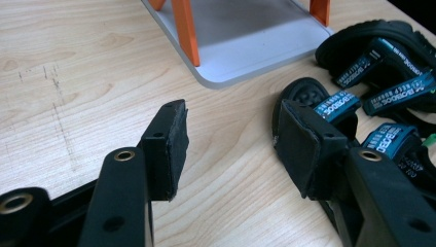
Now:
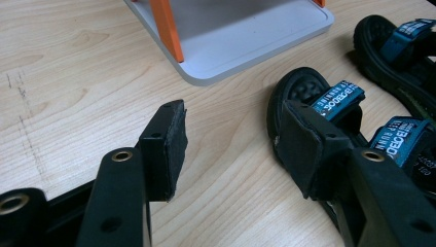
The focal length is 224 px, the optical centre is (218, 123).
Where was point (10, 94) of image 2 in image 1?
[46, 84]
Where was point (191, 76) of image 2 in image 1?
[206, 79]
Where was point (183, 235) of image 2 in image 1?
[193, 217]
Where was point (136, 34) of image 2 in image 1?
[157, 39]
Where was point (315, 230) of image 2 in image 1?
[311, 222]
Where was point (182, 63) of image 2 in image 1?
[198, 67]
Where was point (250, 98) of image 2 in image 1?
[257, 102]
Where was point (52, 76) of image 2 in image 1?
[83, 71]
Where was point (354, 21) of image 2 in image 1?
hidden
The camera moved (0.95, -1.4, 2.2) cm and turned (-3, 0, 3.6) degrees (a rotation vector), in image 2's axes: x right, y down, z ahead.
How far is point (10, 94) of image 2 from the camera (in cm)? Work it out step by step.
In image 1: (46, 84)
Lens distortion: small
Without the rotation = (46, 84) rotated by (3, 0, -3.6) degrees = (42, 83)
Shift in x = 42 - 10 = 32 px
Pixels from centre = 42 - 218 = -176 px
Depth = (focal length * move right - pixels from centre * move ahead) / shift = (224 * 0.95 - (-176) * 2.2) / 32 = (212.8 - (-387.2)) / 32 = 600 / 32 = 18.8 cm
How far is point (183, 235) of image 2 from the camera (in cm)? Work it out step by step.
In image 1: (193, 217)
Lens distortion: small
Without the rotation = (193, 217) rotated by (3, 0, -3.6) degrees = (199, 205)
Shift in y = 205 - 235 = -30 px
Pixels from centre = 205 - 123 = 82 px
Depth = (focal length * move down - pixels from centre * move ahead) / shift = (224 * (-1.4) - 82 * 2.2) / (-30) = (-313.6 - 180.4) / (-30) = -494 / (-30) = 16.5 cm
